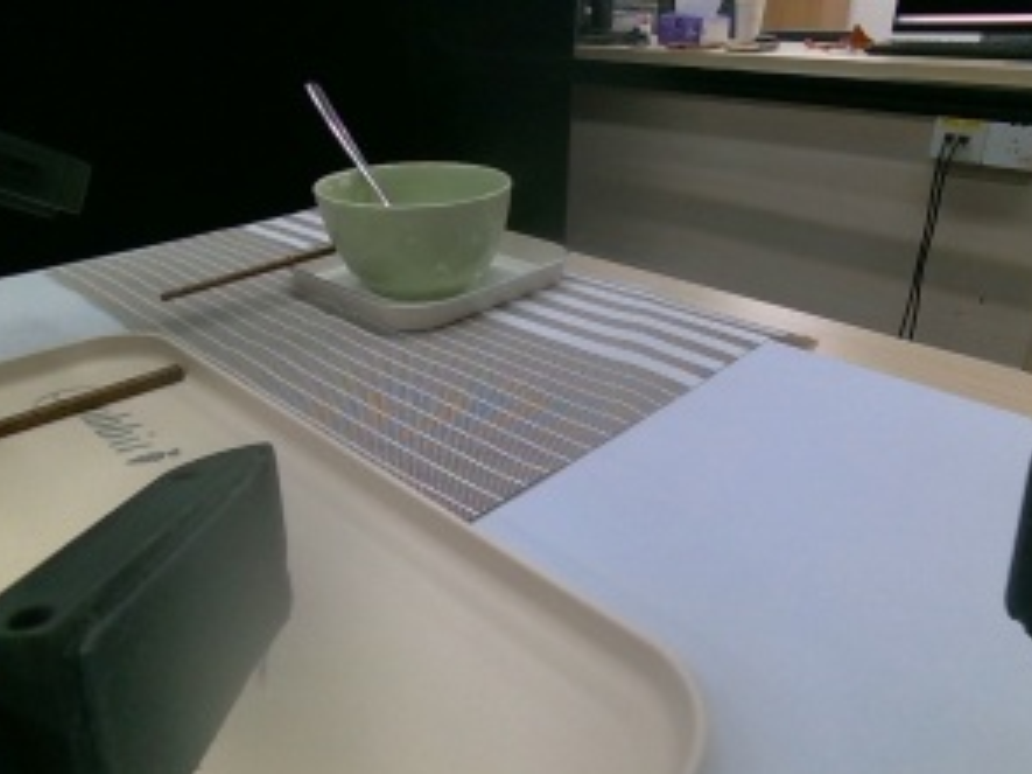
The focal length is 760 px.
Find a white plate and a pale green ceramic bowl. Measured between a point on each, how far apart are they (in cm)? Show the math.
White plate: at (526, 267), depth ≈ 51.7 cm
Pale green ceramic bowl: at (418, 246), depth ≈ 43.3 cm
Gap in the image plane ≈ 5.6 cm
Depth gap = 51.7 − 43.3 = 8.4 cm
Distance = √(gap in the image plane² + depth gap²) = √(5.6² + 8.4²) = 10.1 cm
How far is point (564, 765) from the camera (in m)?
0.186
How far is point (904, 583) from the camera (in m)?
0.248
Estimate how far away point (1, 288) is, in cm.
50.3
